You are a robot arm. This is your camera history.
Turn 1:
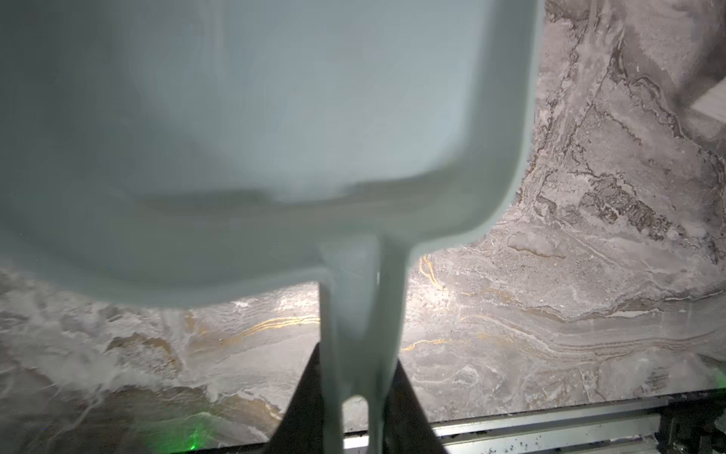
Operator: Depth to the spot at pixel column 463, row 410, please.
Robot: 25.1 centimetres, roughly.
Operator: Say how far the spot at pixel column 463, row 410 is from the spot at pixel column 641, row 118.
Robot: Around 32.7 centimetres.
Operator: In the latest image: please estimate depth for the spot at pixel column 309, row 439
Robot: Around 6.3 centimetres.
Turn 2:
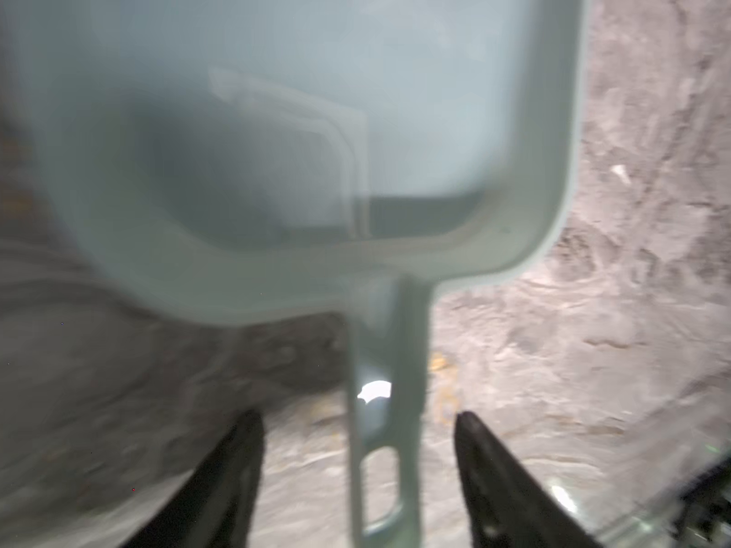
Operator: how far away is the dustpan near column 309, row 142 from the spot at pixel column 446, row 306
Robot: About 7.3 centimetres, straight-line.
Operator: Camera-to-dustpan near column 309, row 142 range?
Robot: Around 8.1 centimetres.
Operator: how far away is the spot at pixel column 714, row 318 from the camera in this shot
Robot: Its depth is about 22.2 centimetres.
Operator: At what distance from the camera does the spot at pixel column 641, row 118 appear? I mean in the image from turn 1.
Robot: It's about 25.7 centimetres away.
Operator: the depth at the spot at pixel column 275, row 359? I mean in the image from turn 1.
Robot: 21.4 centimetres.
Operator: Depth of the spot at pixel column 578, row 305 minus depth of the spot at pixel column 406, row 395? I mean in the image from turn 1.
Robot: My estimate is 19.3 centimetres.
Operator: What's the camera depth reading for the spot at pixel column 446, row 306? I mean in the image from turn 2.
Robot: 11.8 centimetres, roughly.
